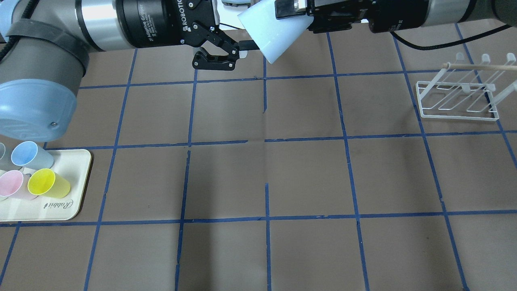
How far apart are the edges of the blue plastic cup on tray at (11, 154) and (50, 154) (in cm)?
9.3
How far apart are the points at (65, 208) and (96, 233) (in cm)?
12.9
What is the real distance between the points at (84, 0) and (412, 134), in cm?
87.2
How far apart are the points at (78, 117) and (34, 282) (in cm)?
50.3
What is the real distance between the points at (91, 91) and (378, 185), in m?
1.003
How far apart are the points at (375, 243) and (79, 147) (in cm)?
93.4
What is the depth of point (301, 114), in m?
0.915
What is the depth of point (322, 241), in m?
0.753
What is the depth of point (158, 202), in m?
0.827
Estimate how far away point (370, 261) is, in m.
0.725
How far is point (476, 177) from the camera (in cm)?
80.2
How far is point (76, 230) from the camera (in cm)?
80.0
